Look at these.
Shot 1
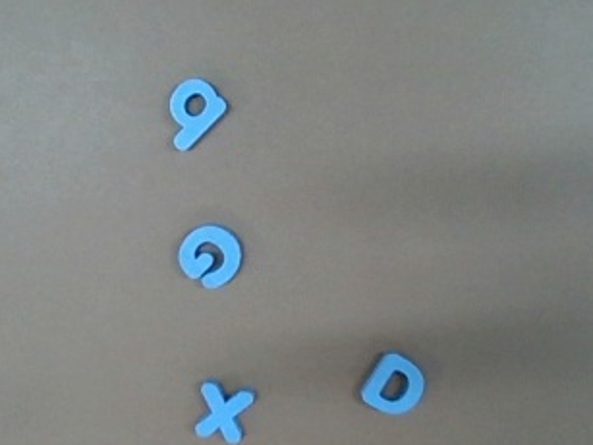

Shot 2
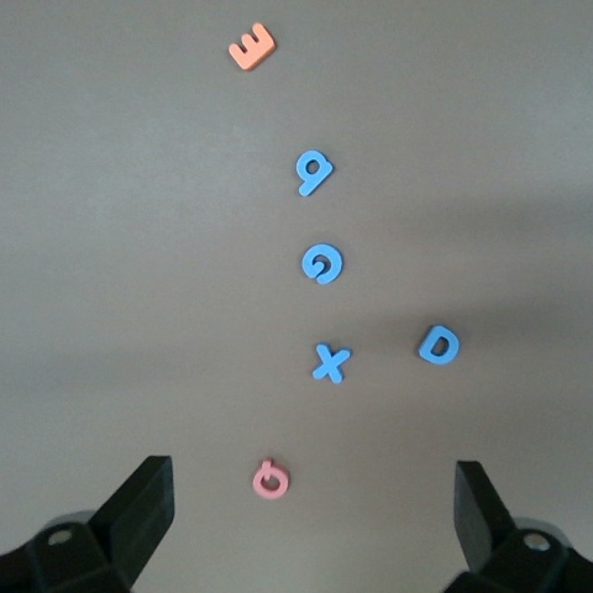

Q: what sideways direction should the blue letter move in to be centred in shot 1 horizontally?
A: Left
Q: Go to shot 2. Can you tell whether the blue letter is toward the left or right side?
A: Right
